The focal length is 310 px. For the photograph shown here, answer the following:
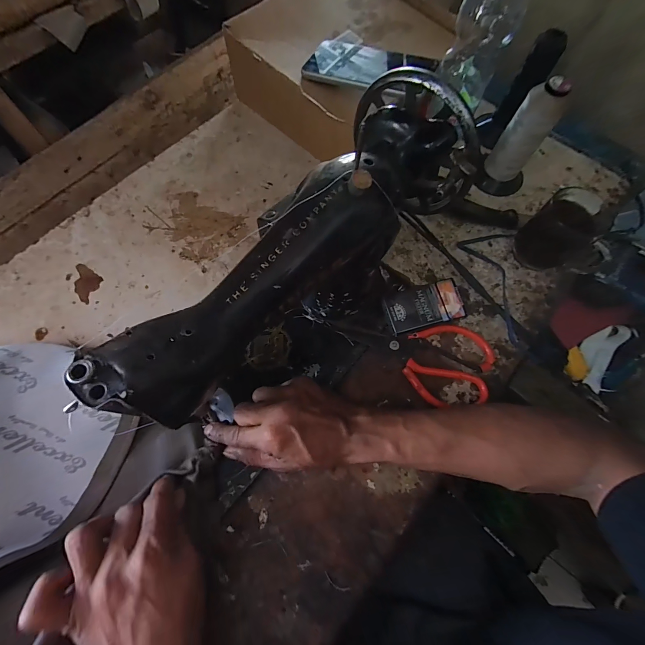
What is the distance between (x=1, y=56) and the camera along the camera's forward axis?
359 mm

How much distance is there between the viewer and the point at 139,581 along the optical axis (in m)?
0.22

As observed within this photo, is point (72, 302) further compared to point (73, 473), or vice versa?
point (72, 302)

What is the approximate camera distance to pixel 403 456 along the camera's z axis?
0.30 meters

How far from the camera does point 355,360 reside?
1.249 ft

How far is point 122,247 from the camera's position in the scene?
0.42m

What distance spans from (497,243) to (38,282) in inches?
24.24

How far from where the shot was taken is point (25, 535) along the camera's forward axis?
30.2cm

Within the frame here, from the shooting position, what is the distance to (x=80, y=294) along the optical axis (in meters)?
0.40

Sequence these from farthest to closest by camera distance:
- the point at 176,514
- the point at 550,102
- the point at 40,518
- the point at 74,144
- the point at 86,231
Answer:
the point at 74,144 > the point at 86,231 > the point at 550,102 > the point at 40,518 > the point at 176,514

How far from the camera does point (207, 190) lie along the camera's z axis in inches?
17.97

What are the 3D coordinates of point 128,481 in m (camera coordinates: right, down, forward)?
(-0.201, 0.164, 0.322)

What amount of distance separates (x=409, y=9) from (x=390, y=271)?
1.345ft

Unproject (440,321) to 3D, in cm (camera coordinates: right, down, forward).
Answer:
(14.5, -0.1, 38.1)

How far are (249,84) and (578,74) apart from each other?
0.54 meters

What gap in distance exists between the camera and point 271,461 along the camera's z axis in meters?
0.31

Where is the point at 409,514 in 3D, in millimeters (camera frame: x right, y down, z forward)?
(90, 200, 323)

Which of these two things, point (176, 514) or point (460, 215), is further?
point (460, 215)

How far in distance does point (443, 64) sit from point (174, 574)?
0.60 m

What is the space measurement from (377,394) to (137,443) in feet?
0.88

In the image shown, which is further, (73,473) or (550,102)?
(550,102)

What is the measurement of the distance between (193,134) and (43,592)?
55.1 cm

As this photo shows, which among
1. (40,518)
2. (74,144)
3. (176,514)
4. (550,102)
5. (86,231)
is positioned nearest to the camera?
(176,514)
